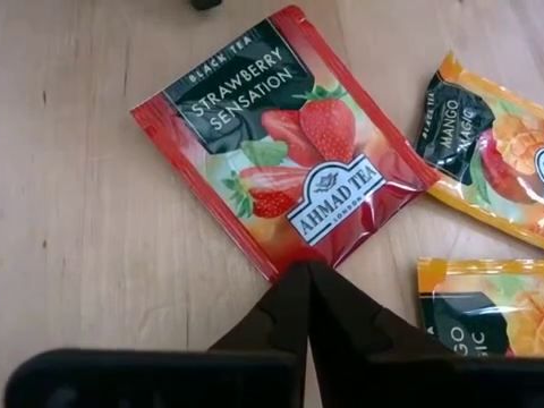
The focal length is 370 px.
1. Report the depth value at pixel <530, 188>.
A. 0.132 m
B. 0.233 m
A. 0.132 m
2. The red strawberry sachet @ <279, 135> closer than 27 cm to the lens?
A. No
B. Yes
B. Yes
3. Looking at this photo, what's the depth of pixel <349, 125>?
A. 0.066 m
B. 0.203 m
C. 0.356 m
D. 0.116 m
D. 0.116 m
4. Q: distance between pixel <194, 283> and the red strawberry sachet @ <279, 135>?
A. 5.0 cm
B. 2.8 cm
A. 5.0 cm
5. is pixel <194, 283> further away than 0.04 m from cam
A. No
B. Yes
B. Yes
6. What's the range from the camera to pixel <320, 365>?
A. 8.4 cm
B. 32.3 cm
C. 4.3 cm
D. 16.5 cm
A. 8.4 cm
